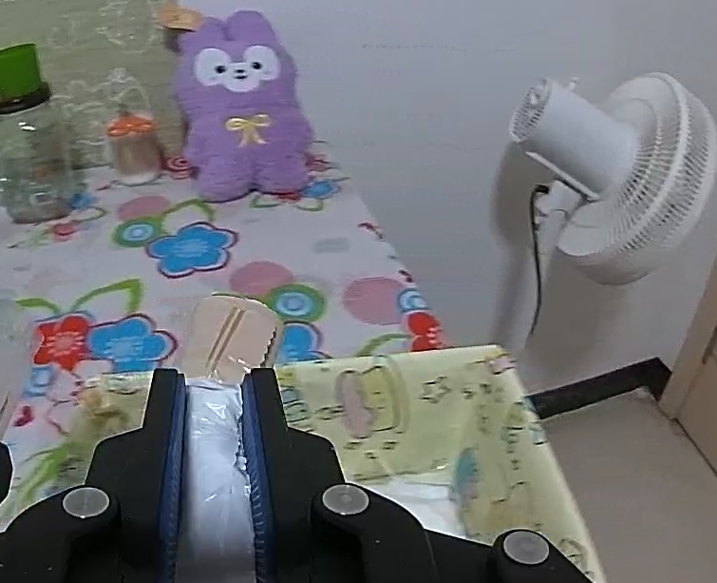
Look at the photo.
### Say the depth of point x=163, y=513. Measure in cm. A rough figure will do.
Approximately 8 cm.

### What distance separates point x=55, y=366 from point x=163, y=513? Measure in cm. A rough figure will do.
It's about 36 cm.

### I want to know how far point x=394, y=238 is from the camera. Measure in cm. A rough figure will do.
Its depth is about 89 cm.

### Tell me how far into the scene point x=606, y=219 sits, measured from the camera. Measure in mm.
About 704 mm from the camera.

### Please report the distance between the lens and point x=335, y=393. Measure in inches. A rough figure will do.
11 in from the camera.

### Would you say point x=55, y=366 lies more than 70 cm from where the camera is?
no

